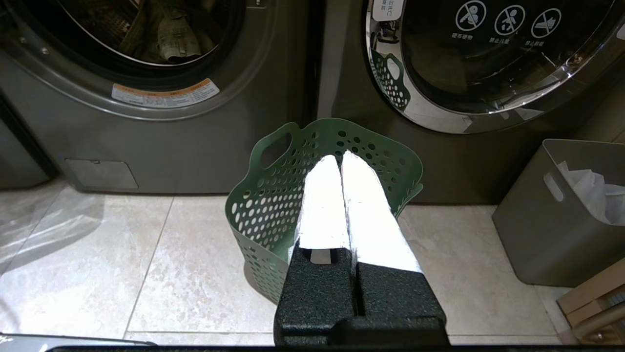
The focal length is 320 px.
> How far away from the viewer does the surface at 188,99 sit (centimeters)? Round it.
71 centimeters
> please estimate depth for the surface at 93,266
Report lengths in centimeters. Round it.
78 centimeters
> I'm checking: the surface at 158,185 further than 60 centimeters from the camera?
Yes
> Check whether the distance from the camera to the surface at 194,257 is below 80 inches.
Yes
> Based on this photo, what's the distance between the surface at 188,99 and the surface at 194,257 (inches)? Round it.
16 inches
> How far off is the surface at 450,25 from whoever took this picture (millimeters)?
583 millimeters
